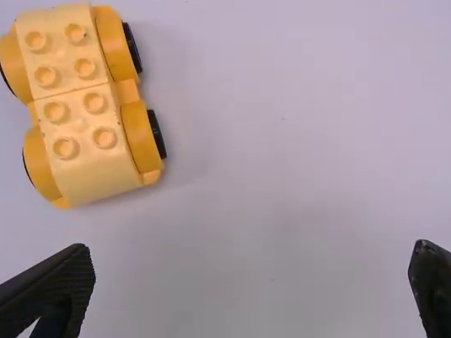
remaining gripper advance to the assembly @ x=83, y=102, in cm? It's 6.0 centimeters.
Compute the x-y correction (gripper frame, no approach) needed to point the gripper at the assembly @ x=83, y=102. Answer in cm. Shift 7.0 centimeters left and 2.7 centimeters up.
